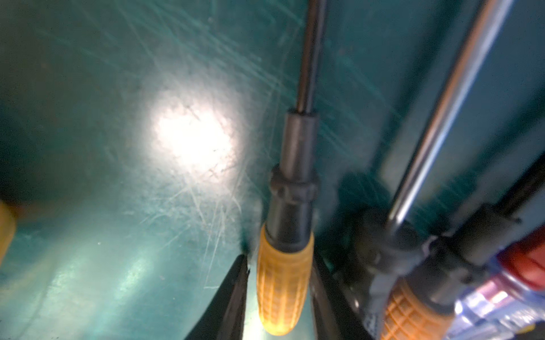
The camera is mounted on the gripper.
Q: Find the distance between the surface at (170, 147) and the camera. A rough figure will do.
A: approx. 6 cm
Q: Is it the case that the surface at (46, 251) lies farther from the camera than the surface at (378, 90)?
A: yes
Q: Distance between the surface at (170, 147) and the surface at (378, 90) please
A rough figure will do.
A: approx. 7 cm
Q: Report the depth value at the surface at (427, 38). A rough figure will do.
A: approx. 4 cm
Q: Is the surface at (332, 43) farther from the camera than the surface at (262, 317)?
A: no
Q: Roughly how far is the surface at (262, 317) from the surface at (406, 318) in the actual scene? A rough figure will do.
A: approx. 6 cm
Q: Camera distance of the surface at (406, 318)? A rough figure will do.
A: approx. 7 cm
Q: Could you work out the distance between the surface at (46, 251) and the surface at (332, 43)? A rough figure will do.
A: approx. 17 cm
